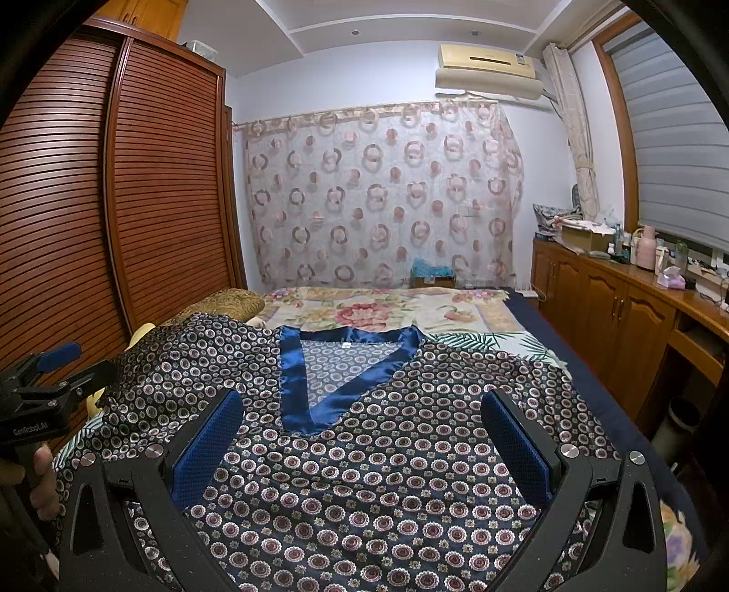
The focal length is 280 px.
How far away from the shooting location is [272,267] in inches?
90.72

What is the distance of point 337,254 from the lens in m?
2.19

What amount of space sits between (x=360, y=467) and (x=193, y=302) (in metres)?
1.12

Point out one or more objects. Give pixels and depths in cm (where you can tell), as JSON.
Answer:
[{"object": "bed", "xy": [606, 410]}, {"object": "floral blanket", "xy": [387, 310], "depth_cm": 132.1}]

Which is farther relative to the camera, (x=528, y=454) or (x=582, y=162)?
(x=582, y=162)

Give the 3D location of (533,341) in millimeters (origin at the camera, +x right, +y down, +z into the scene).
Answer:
(281, 48, 417)

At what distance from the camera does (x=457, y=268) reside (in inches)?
81.84

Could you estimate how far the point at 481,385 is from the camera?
32.4 centimetres

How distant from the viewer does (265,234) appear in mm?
2202

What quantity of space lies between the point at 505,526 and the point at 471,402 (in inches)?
6.39

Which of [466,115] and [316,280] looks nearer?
[466,115]

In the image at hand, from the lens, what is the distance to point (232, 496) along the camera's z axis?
18.8 centimetres

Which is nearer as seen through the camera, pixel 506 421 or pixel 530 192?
pixel 506 421

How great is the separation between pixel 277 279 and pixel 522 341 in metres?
2.19

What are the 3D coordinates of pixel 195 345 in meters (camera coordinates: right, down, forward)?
(-0.261, 0.050, 0.374)

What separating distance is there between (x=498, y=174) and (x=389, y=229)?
95.4 cm

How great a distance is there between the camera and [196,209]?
1036mm

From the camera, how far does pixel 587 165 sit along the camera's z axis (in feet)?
4.33
